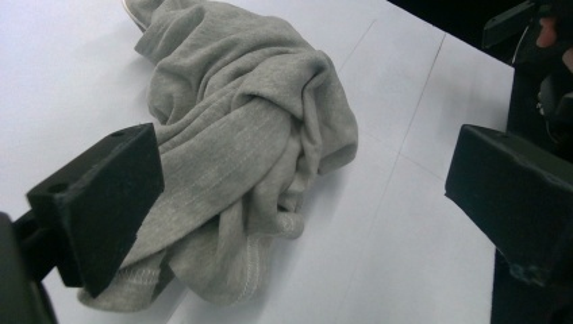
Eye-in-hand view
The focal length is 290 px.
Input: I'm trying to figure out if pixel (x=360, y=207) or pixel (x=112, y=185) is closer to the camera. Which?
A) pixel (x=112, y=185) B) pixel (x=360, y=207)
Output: A) pixel (x=112, y=185)
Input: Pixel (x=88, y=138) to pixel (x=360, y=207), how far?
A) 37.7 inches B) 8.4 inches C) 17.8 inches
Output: B) 8.4 inches
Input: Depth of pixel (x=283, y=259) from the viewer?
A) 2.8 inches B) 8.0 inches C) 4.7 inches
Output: B) 8.0 inches
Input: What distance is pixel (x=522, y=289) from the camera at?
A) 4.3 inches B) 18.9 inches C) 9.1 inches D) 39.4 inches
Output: C) 9.1 inches
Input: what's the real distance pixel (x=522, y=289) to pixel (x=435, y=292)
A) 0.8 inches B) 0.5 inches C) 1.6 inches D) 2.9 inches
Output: D) 2.9 inches
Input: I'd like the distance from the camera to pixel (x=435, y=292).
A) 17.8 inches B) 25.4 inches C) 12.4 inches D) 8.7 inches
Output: D) 8.7 inches
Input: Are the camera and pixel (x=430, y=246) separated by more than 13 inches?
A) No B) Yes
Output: A) No
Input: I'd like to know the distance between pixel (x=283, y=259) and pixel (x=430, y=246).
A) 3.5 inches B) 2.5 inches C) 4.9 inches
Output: C) 4.9 inches
